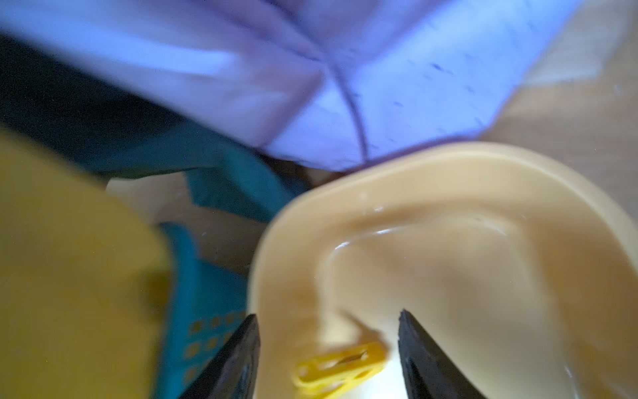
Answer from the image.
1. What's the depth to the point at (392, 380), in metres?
0.138 metres.
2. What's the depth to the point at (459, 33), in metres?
0.110 metres.
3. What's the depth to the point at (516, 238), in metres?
0.123 metres.
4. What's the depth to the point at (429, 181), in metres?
0.119 metres.
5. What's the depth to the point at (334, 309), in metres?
0.169 metres.
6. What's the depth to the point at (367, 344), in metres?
0.149 metres.
